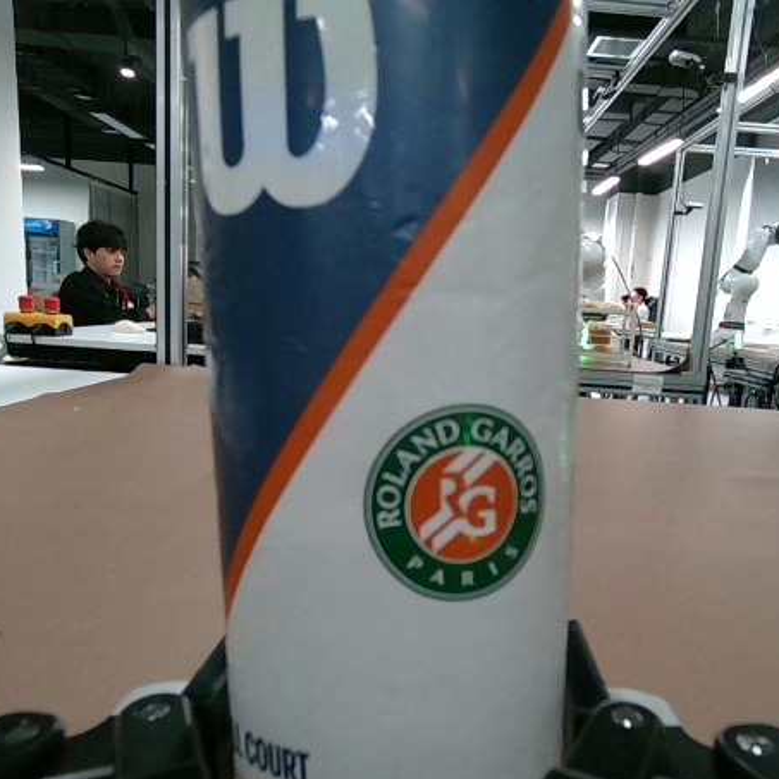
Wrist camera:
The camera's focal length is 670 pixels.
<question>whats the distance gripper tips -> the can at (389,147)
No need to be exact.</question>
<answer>around 5 in</answer>
